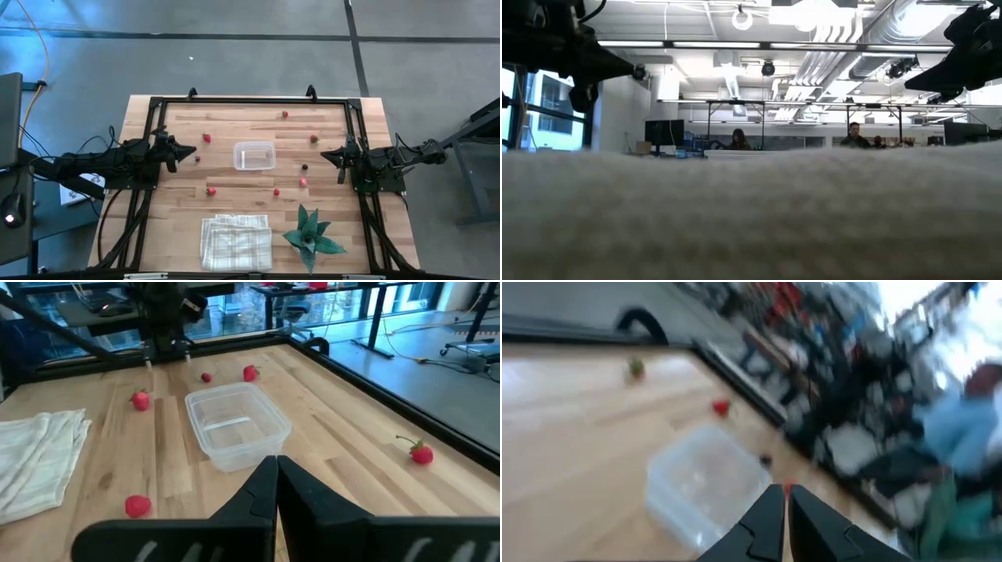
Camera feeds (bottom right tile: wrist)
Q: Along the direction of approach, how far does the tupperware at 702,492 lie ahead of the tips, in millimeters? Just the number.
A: 252
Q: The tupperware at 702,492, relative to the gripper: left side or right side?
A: left
